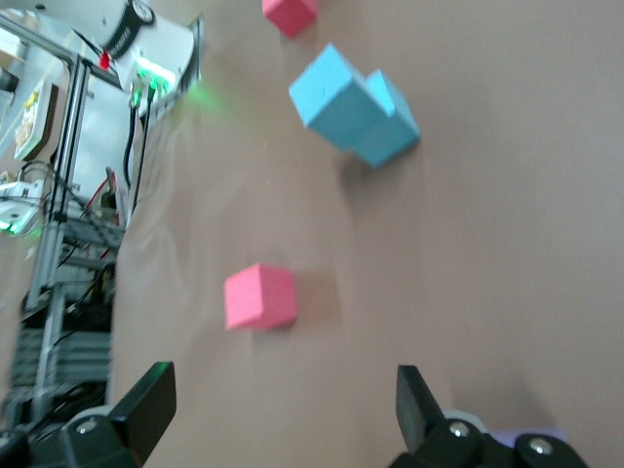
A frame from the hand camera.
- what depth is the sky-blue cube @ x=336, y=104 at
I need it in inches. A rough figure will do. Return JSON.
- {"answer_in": 13}
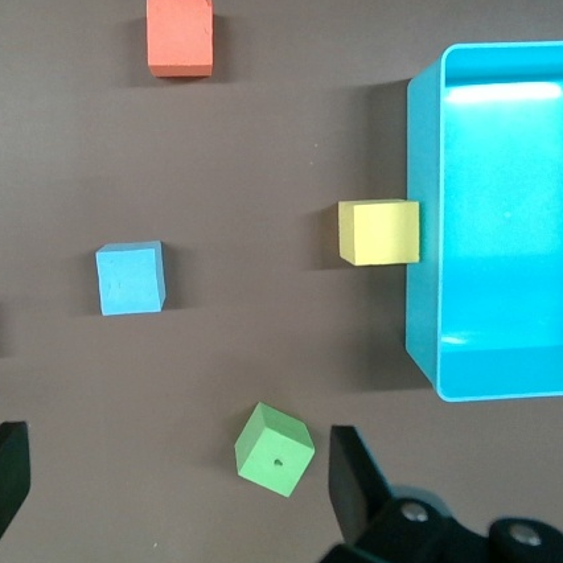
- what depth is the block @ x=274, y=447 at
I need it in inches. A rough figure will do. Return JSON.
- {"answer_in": 21}
